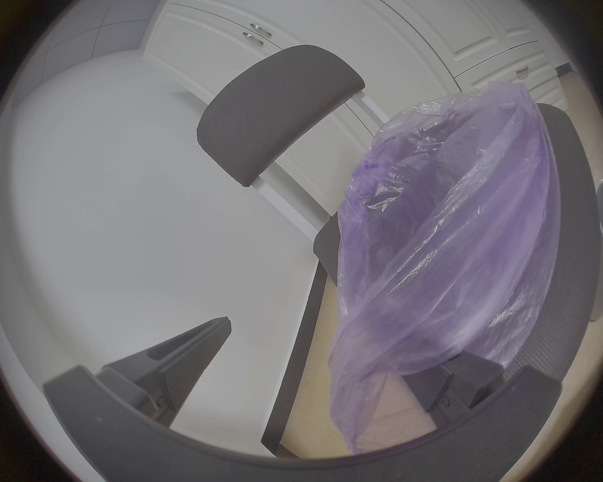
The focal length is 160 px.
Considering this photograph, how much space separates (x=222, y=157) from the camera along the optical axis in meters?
0.274

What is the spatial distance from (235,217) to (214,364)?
23.83 inches

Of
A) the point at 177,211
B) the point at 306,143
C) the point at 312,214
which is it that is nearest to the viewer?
the point at 177,211

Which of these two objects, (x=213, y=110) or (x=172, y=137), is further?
(x=172, y=137)

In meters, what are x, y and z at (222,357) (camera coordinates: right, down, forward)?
(-0.269, 0.397, 0.452)

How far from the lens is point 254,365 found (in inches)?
19.81

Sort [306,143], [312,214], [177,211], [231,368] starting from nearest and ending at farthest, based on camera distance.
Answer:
1. [231,368]
2. [177,211]
3. [306,143]
4. [312,214]

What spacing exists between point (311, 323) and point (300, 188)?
27.42 inches

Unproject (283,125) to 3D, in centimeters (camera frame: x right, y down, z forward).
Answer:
(-3.4, -22.5, 27.4)

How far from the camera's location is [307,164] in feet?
2.286

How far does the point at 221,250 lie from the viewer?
0.623 metres

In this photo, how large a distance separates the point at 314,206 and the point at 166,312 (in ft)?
3.097

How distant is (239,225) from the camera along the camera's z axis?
0.725m

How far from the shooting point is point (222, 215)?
27.04 inches

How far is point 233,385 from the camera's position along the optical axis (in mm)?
422

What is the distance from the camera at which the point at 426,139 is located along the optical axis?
0.170 meters

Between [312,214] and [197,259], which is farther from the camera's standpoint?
[312,214]

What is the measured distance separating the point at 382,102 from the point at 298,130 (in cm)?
42.7

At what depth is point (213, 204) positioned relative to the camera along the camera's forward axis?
67.7 centimetres

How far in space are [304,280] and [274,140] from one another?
2.252 ft

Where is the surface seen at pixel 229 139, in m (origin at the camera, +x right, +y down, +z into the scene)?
(-0.138, -0.197, 0.265)

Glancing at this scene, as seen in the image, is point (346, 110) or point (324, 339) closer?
point (346, 110)

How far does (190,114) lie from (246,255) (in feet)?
2.339
